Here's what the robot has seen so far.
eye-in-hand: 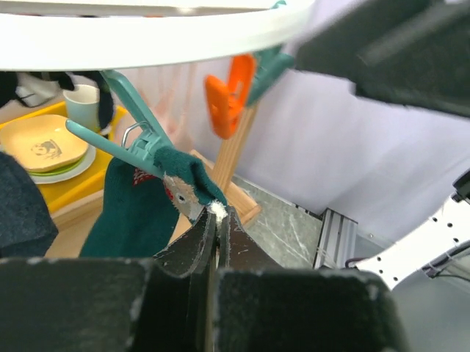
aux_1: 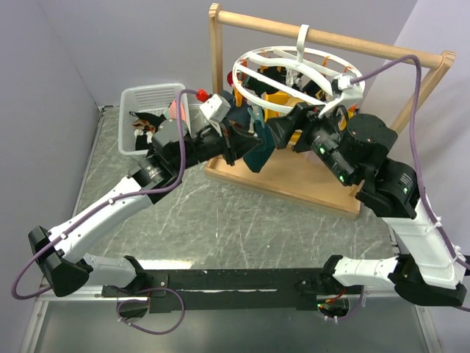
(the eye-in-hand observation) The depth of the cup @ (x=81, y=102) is 25.8 in.
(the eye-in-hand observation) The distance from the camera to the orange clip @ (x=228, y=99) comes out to 7.1 in.
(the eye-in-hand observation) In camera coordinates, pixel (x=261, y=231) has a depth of 26.9 in.
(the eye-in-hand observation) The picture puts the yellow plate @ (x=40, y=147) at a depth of 24.4 in.
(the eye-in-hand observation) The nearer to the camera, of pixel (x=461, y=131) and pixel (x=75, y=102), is pixel (x=461, y=131).
